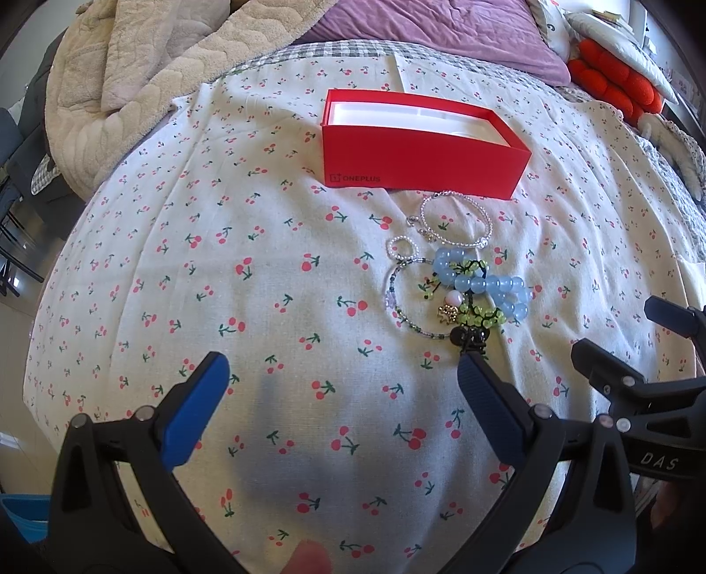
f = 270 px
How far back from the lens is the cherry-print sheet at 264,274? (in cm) 18.0 centimetres
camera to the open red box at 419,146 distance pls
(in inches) 7.2 inches
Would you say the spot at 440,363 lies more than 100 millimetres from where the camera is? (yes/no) Yes
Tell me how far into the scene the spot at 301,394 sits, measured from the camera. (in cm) 13.8 centimetres
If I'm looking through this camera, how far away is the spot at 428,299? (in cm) 17.1 centimetres
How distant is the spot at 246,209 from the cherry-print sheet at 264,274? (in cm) 7.1 centimetres
